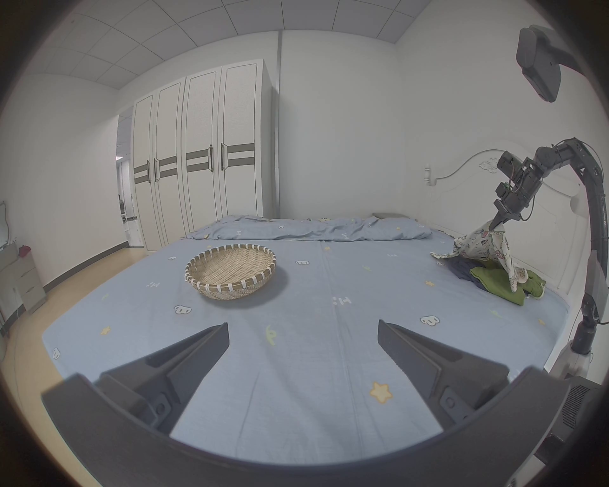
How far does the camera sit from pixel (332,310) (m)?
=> 0.378 m.
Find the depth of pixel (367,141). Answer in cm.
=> Somewhere near 165.3 cm.
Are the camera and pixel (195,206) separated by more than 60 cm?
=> yes
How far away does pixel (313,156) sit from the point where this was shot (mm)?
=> About 1724 mm from the camera.
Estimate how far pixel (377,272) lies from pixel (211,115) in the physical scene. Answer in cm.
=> Somewhere around 173.3 cm.
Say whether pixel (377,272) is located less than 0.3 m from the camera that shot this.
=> no
